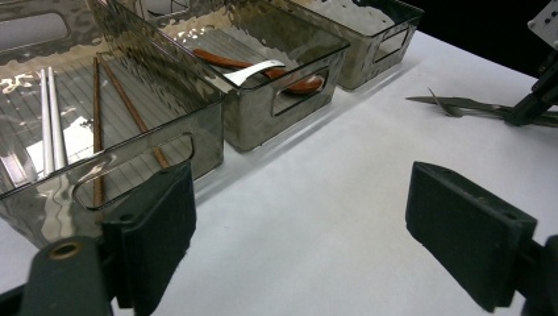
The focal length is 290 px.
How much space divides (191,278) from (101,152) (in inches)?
4.08

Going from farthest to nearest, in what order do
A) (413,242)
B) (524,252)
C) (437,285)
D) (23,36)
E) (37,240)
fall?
(23,36), (413,242), (437,285), (37,240), (524,252)

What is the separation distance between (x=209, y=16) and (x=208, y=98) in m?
0.269

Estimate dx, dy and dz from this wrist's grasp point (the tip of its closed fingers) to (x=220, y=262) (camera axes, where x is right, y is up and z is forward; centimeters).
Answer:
(-5.3, -7.0, 9.7)

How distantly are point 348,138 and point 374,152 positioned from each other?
0.032 m

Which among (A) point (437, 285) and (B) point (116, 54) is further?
(B) point (116, 54)

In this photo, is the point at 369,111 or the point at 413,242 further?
the point at 369,111

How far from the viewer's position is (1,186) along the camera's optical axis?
22.4cm

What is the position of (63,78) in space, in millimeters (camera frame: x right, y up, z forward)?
(-253, 94, 332)

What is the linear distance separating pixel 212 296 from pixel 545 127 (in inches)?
18.21

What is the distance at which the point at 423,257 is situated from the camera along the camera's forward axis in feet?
0.760

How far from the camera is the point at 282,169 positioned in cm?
27.9

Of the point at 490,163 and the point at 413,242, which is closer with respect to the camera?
the point at 413,242

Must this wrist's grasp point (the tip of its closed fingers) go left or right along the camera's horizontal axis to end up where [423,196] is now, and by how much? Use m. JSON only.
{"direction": "right", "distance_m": 0.033}

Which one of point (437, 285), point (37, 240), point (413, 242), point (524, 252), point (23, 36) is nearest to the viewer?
point (524, 252)

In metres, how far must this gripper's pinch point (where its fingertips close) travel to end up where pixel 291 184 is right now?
0.154

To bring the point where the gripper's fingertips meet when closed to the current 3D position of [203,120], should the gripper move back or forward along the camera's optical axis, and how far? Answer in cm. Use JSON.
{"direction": "forward", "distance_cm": 10.2}

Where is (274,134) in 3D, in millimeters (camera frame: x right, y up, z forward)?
(-5, 25, 302)

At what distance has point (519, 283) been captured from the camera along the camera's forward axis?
6.2 cm

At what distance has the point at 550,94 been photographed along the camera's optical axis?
1.095 feet

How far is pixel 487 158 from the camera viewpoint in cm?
32.3

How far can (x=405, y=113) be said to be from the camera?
0.363 metres

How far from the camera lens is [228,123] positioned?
26.8cm

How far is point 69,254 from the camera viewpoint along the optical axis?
5.8cm

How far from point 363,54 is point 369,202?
0.605 feet

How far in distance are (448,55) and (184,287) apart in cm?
53.5

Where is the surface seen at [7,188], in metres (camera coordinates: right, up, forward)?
(-0.215, -0.024, 0.224)
